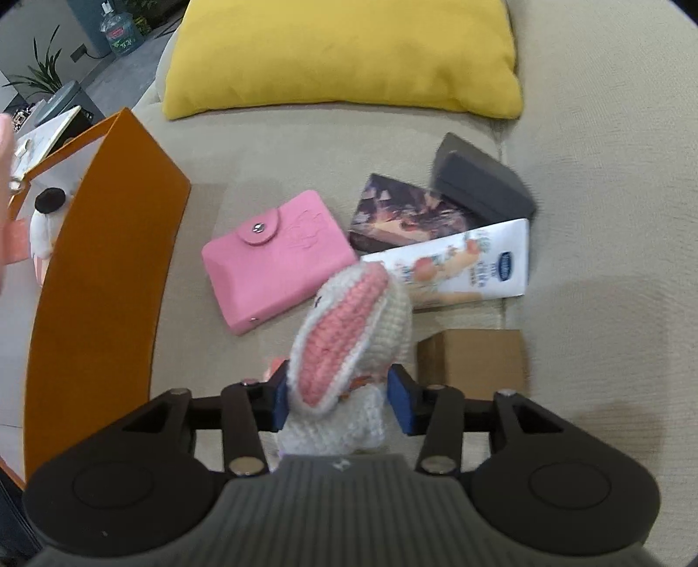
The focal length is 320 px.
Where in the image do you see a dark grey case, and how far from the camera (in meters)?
(480, 183), 0.206 meters

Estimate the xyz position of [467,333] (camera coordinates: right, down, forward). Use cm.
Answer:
(7.1, 2.3, 18.2)

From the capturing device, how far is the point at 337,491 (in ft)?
0.17

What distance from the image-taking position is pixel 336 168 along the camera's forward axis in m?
0.27

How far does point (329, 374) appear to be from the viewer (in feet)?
0.40

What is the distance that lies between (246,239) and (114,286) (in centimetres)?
10.5

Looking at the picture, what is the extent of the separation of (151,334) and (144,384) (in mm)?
41

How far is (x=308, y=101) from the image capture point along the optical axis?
303mm

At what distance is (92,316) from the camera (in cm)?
15.8

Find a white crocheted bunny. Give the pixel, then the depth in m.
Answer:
(349, 331), 0.128 m

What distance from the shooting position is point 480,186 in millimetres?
207

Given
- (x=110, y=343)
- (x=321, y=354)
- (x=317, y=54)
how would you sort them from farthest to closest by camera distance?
(x=317, y=54) → (x=110, y=343) → (x=321, y=354)

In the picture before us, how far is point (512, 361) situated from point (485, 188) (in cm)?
12.1

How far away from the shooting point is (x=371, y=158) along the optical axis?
10.69 inches

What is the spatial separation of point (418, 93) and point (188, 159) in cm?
25.4

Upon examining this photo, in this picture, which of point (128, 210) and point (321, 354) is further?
point (128, 210)

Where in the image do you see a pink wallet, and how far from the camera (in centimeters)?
[278,258], 22.5 centimeters

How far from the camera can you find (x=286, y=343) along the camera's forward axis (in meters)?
0.23

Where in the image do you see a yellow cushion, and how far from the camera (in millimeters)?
(340, 51), 245 millimeters

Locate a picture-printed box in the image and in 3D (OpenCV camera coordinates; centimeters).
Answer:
(405,213), at (4.3, -6.0, 22.9)

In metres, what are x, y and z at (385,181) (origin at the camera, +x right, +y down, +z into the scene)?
(0.030, -0.088, 0.239)

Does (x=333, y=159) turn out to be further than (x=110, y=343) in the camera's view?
Yes

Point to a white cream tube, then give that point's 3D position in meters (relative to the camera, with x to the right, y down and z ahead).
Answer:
(471, 261), at (0.081, -0.022, 0.199)
